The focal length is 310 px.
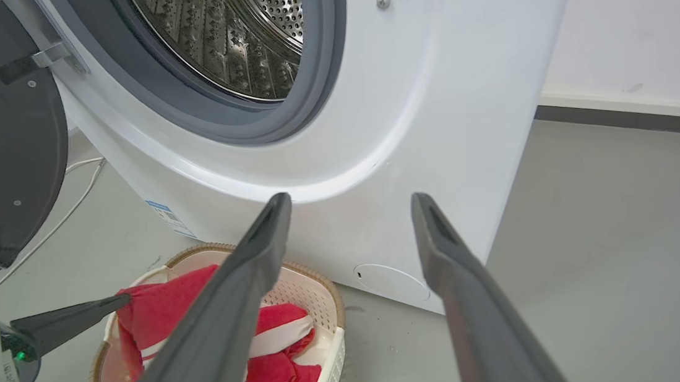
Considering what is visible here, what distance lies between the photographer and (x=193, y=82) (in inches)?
16.76

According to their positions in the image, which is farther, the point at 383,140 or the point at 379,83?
the point at 383,140

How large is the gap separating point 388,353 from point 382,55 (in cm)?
43.4

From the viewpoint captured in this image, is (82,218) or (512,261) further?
(82,218)

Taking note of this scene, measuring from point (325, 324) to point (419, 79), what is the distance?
41.4 cm

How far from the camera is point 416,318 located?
0.498 metres

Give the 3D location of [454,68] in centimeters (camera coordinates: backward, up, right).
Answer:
(-19.0, 7.8, 7.3)

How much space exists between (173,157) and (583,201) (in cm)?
75.4

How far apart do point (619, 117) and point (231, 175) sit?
0.877 metres

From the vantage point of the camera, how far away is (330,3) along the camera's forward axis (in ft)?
0.681

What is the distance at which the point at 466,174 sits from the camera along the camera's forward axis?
0.249m

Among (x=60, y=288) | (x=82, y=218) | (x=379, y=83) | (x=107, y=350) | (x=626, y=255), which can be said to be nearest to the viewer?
(x=379, y=83)

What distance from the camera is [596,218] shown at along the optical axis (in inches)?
21.92

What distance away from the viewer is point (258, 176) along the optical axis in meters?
0.404

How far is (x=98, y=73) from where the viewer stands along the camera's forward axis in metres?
0.381

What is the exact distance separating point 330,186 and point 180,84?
0.835ft

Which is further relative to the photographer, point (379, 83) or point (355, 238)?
point (355, 238)

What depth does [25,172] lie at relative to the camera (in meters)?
0.368

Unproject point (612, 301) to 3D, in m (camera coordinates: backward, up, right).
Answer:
(-0.456, -0.176, 0.432)

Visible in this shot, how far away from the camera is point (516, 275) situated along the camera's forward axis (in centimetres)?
51.6

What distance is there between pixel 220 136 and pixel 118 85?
0.156 metres

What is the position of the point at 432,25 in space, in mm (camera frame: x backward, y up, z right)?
(-183, 103, 57)

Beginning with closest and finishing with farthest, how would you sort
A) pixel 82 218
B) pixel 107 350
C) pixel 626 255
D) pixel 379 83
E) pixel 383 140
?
pixel 379 83 < pixel 383 140 < pixel 107 350 < pixel 626 255 < pixel 82 218
